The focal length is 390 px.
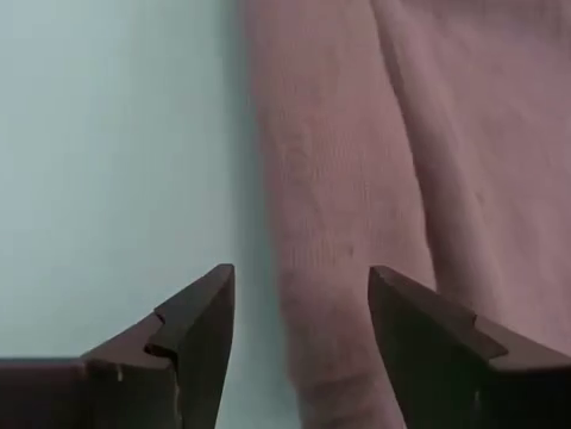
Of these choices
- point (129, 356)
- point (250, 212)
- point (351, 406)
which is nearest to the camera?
point (129, 356)

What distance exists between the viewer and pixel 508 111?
193 millimetres

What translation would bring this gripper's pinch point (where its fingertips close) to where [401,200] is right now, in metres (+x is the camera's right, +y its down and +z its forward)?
(0.039, -0.024, 0.037)

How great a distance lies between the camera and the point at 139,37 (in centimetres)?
19.2

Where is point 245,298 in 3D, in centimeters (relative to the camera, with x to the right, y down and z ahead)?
(-1.7, 3.5, 15.9)

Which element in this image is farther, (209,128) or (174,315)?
(209,128)

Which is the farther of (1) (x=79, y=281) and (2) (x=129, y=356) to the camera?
(1) (x=79, y=281)

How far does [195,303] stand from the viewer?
7.6 centimetres

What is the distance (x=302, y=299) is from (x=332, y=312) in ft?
0.035

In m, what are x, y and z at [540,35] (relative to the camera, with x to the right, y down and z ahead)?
(0.132, -0.093, 0.207)

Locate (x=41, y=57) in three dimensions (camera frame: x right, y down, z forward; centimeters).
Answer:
(-11.7, -7.5, 17.6)

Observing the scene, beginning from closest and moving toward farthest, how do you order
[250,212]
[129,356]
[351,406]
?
[129,356] < [351,406] < [250,212]

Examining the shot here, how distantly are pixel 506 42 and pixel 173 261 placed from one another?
0.198m

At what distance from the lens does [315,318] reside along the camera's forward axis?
5.13 inches

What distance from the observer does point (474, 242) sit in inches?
6.04

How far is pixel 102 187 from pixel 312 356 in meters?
0.111

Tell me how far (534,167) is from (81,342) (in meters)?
0.210

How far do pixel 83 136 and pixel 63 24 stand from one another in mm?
65

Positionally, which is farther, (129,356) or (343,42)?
(343,42)

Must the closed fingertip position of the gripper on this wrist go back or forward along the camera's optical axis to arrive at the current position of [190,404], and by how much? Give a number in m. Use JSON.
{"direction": "back", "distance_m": 0.045}

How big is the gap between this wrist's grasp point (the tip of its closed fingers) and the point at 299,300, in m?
0.025

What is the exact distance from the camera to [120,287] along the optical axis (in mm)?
148

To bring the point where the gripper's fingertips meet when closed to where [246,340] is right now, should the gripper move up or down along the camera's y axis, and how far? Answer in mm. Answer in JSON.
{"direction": "down", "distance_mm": 32}

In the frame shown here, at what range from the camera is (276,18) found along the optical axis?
0.154 metres

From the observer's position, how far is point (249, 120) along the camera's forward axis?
18.9 cm

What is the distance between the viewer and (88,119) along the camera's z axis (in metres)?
0.172

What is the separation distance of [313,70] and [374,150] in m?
0.039
